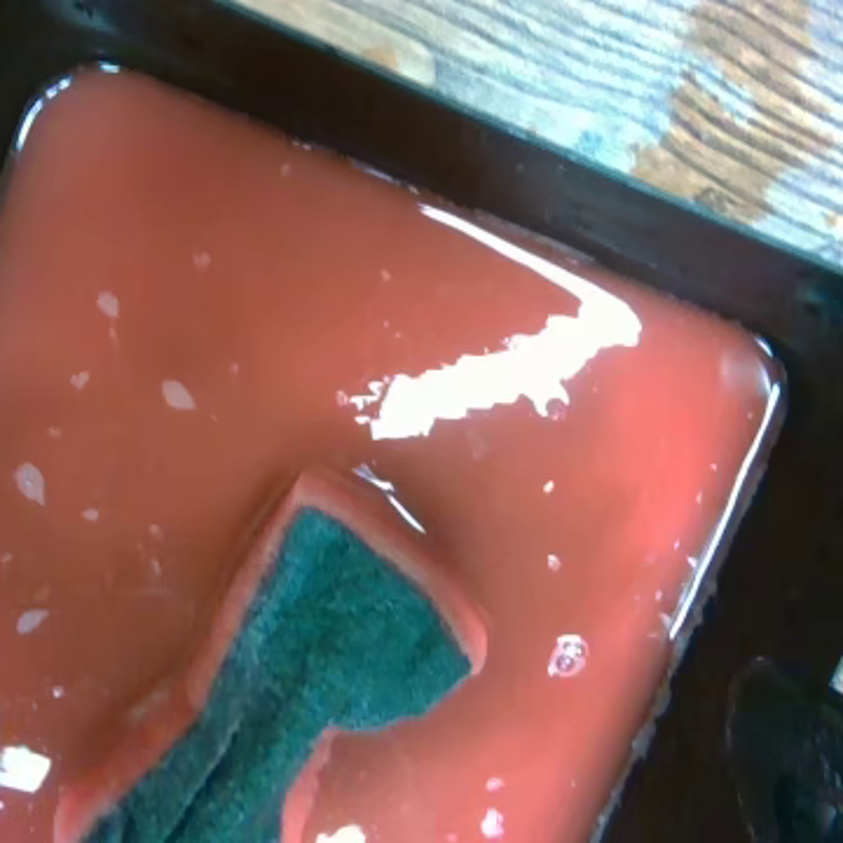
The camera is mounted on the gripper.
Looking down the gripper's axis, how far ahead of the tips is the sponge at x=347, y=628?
39 millimetres.
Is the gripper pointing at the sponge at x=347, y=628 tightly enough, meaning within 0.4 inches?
No.
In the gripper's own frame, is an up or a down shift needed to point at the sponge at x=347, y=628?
Down.
